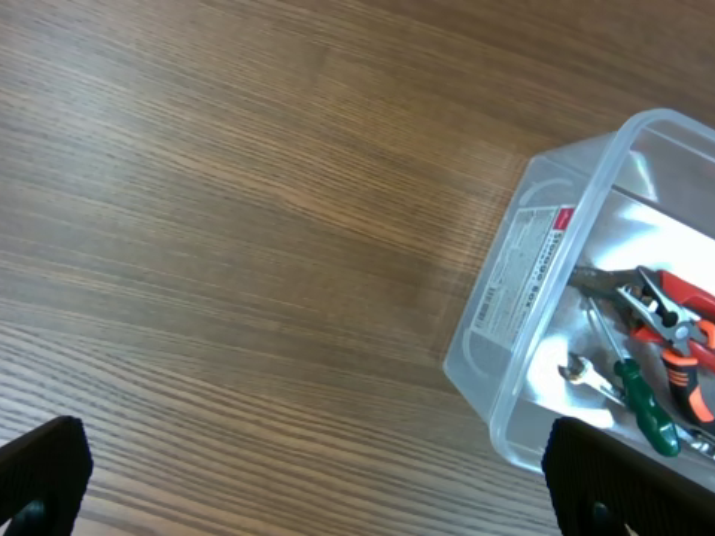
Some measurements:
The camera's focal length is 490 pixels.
Q: Please tell me the depth of the spot at (x=297, y=291) as seen from the camera. No need to be exact.
A: 31 centimetres
Q: How far is the container at (x=517, y=283) from where the picture was taken? No need to be exact.
A: 27 centimetres
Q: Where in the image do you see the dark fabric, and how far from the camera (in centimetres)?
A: This photo doesn't show any dark fabric.
Q: What's the distance from my viewpoint to the pliers at (x=693, y=335)? No need to be exact.
A: 35 centimetres
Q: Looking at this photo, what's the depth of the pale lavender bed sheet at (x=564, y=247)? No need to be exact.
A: I can't answer that: there isn't a pale lavender bed sheet in the photo.
